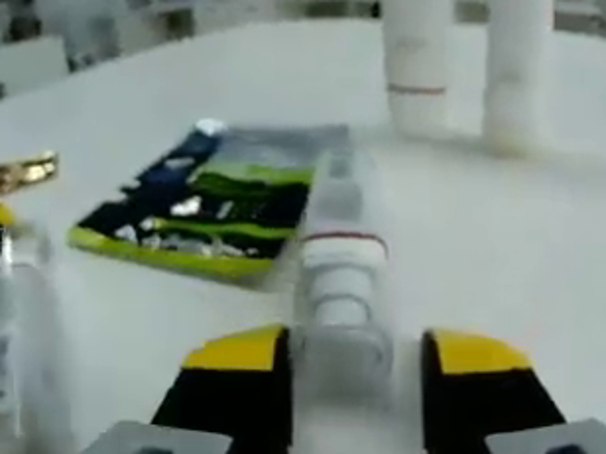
How far from the camera would you say the spot at (75, 352) is? Use millimeters. No need to be exact. Just the number.
144
Work out how far the spot at (213, 148) is from the camera's viewpoint. Use millimeters. No need to be exact. Just the number.
286
Can you tell how far the spot at (223, 219) is from the camera? Use millimeters. No need to be exact. Just the number.
209
